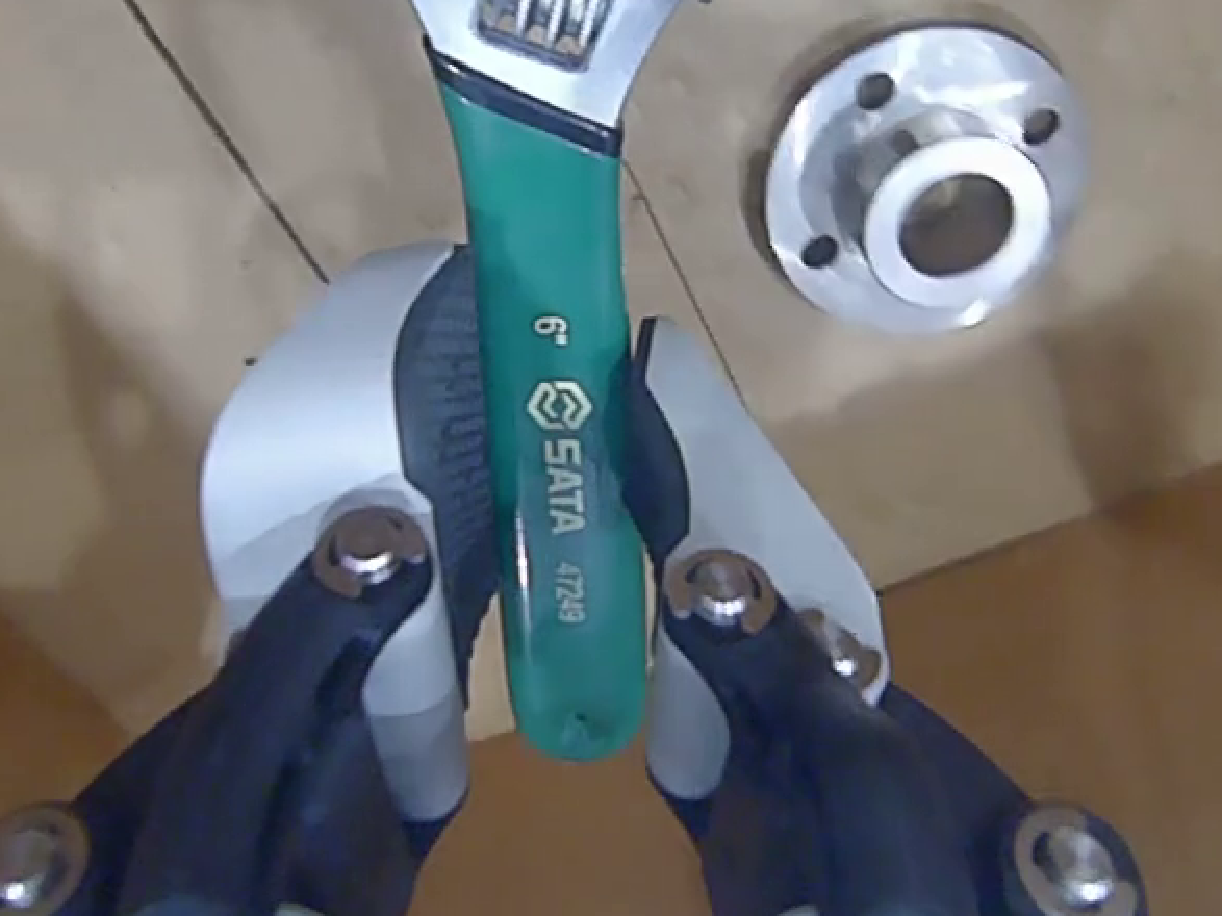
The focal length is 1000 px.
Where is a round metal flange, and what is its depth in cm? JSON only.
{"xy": [923, 184], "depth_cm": 15.9}
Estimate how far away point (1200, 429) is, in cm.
20.7
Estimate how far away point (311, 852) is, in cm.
7.5
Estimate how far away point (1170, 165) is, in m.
0.182
